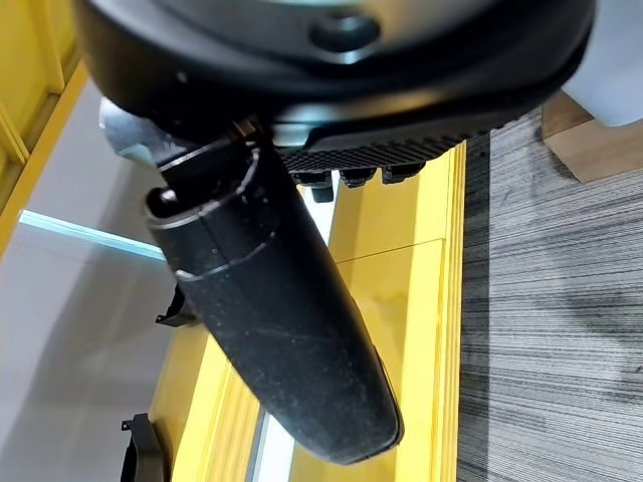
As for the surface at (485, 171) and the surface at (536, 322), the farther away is the surface at (485, 171).
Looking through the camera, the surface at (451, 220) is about sixty-two centimetres away.
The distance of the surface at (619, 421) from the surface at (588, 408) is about four centimetres.
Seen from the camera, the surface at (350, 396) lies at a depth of eight centimetres.
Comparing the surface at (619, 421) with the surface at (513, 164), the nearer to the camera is the surface at (619, 421).
